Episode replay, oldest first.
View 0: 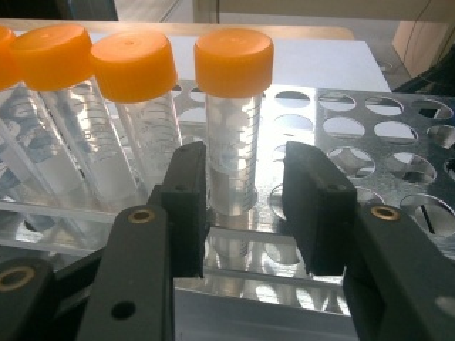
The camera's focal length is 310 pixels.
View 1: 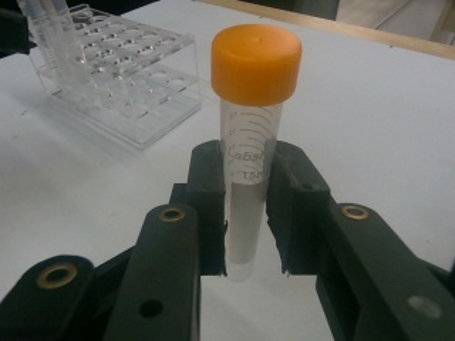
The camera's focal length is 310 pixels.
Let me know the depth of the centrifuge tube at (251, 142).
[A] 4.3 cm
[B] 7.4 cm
B
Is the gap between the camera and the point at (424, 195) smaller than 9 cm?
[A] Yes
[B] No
B
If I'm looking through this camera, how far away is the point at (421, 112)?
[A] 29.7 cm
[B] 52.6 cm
A
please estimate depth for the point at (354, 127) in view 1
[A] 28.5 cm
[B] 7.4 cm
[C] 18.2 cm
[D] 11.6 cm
A
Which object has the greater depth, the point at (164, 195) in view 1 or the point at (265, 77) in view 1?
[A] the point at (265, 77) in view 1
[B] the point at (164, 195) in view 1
B
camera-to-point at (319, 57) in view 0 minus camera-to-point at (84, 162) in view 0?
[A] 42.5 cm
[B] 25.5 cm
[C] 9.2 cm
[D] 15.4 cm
B
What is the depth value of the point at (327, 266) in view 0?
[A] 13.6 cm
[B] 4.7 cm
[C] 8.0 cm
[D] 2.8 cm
C
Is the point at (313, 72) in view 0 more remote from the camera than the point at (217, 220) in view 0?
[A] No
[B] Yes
B
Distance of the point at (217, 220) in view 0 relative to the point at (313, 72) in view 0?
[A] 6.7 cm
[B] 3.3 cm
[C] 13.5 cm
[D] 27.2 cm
D
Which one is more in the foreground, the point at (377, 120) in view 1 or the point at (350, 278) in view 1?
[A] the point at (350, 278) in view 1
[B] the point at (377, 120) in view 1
A
